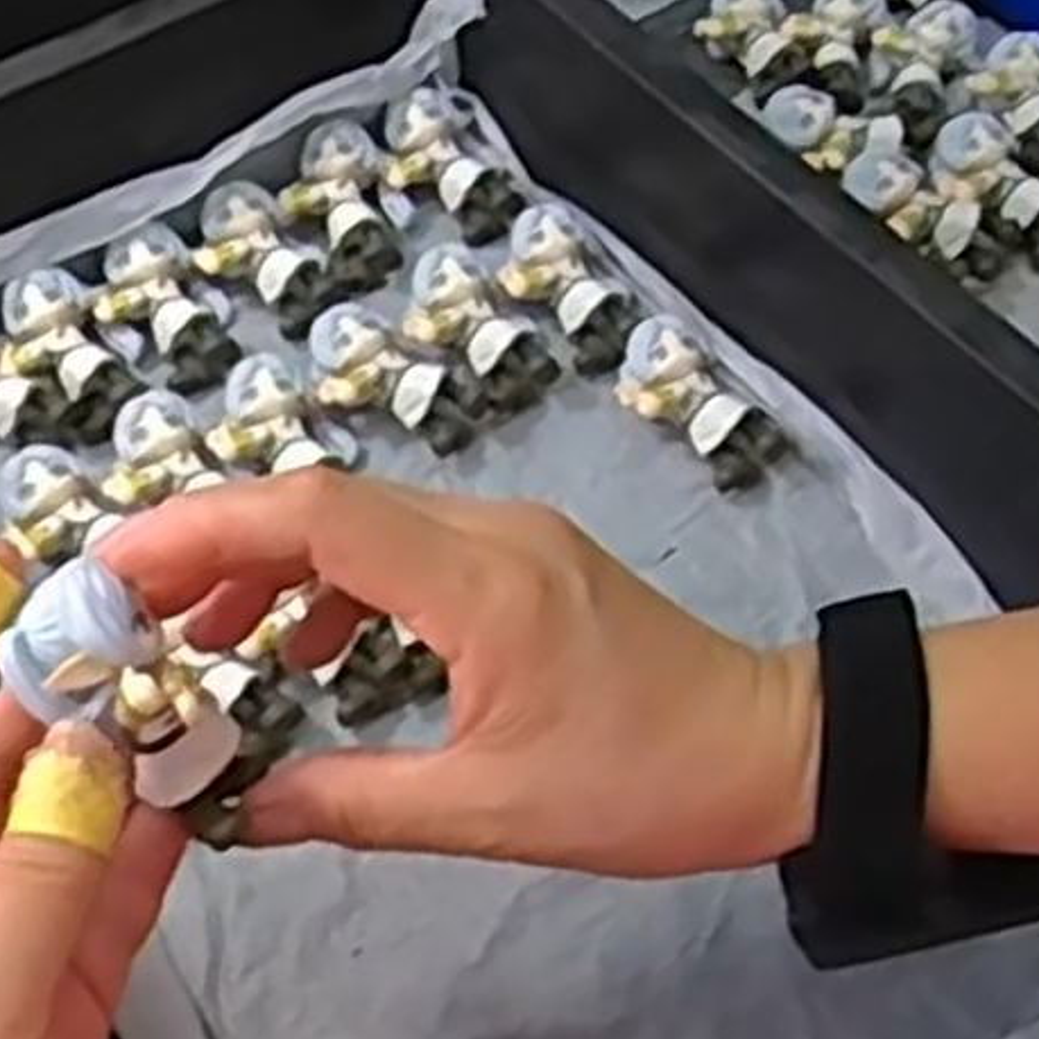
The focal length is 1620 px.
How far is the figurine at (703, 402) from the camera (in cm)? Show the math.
Endpoints: (627, 338), (767, 474)
True size ≈ 6.3 cm
Apparent size = √((767 - 627)² + (474 - 338)²) = 195 px
Depth = focal length × true size / apparent size = 1620 × 6.3 / 195 = 52.3 cm
